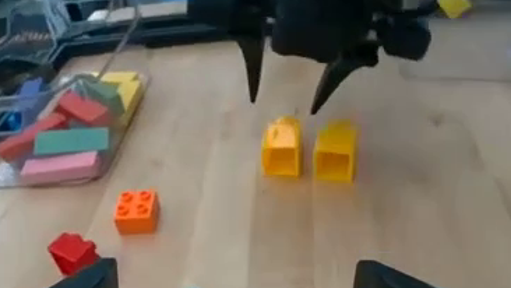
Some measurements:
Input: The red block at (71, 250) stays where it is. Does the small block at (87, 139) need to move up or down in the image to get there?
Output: down
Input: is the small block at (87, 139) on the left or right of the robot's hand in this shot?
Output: left
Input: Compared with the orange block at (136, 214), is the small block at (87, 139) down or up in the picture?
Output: up
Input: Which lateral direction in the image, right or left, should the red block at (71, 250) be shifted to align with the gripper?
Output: right
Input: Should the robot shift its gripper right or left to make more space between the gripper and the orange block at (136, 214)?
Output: right
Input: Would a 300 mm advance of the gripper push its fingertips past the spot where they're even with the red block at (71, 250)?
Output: yes
